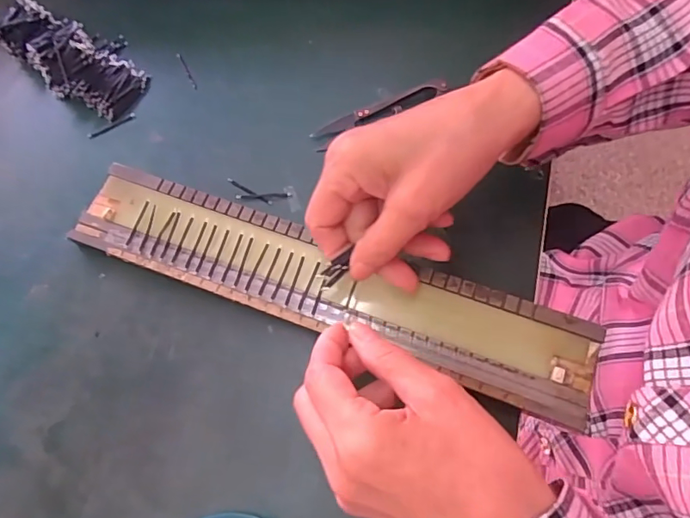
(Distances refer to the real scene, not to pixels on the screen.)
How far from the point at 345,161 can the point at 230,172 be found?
12.7 cm

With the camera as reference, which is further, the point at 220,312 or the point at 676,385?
the point at 220,312

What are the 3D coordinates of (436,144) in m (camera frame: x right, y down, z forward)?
(0.044, -0.054, 0.241)

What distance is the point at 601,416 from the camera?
320mm

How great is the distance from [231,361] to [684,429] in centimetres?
22.6

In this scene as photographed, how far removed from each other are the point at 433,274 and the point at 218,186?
0.525 ft

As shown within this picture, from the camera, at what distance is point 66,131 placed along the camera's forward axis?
372mm

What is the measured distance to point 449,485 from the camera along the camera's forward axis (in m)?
0.202

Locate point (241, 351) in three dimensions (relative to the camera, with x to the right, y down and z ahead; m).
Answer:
(-0.062, 0.055, 0.304)

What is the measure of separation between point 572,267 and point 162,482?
33.1cm

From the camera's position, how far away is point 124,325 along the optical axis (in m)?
0.313

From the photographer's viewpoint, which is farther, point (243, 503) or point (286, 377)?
point (286, 377)

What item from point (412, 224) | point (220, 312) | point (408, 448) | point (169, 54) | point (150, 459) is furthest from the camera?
point (169, 54)

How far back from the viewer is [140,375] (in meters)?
0.301

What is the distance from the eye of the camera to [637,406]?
226 millimetres

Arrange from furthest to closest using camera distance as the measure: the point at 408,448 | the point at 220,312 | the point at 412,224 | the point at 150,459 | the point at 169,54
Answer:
the point at 169,54 → the point at 220,312 → the point at 150,459 → the point at 412,224 → the point at 408,448

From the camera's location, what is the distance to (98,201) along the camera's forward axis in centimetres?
33.8

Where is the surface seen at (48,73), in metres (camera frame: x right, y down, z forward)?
(-0.216, -0.135, 0.369)

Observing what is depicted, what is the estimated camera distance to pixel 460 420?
0.216 m

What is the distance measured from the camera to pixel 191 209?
1.074 ft

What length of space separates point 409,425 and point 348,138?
138 millimetres

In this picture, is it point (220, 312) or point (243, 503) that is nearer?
point (243, 503)

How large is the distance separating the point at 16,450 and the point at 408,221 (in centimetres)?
25.4
